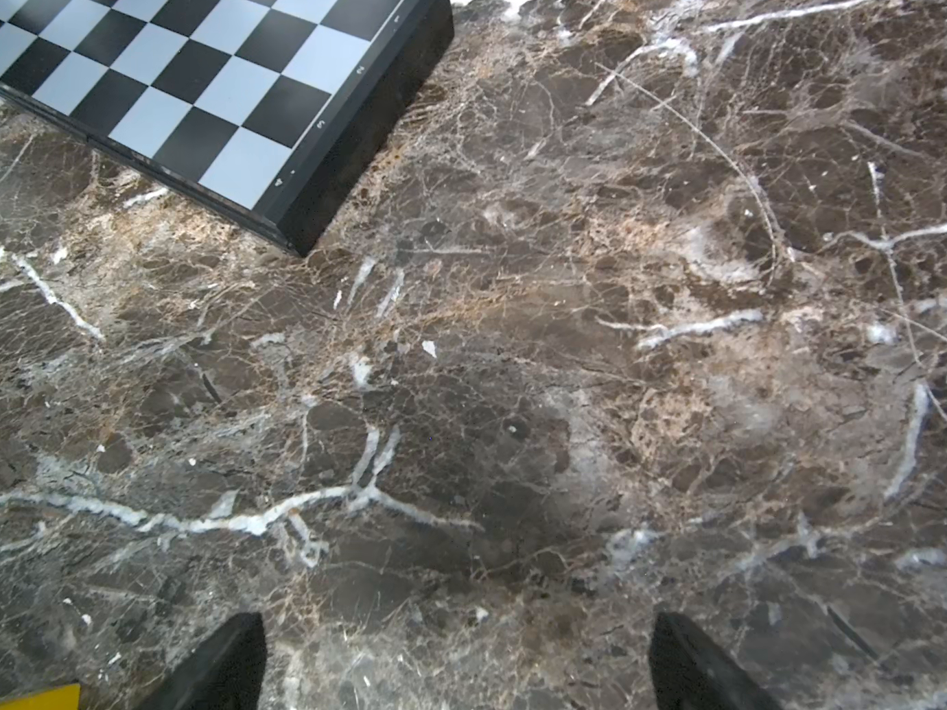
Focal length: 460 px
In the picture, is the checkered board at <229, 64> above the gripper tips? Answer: yes
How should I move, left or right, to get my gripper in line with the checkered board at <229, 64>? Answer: left
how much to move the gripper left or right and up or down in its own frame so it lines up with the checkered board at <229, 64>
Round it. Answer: 4 in to the left, 4 in up
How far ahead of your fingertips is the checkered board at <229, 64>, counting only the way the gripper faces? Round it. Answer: 8 in
